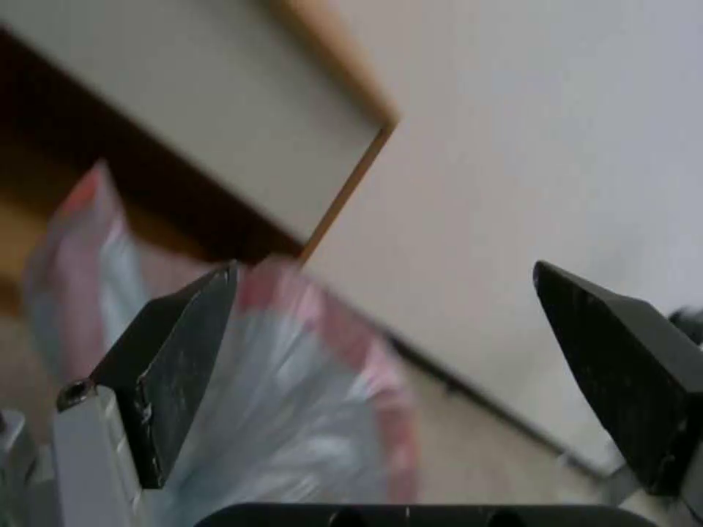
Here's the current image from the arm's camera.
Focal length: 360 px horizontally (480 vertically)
Camera-to-pixel (434,427) range? Write numbers in words.

forty-two inches

Hey, which is nearer the camera, pixel (408,60) or pixel (321,59)?

pixel (321,59)

Can you tell how far pixel (321,127) is from the camera? Write numbers in words.

fifteen inches

Does the camera see pixel (644,225) from a shorter distance than pixel (518,33)?

no

Give the depth of pixel (331,115) relative to the camera. Write numbers in words.

fifteen inches

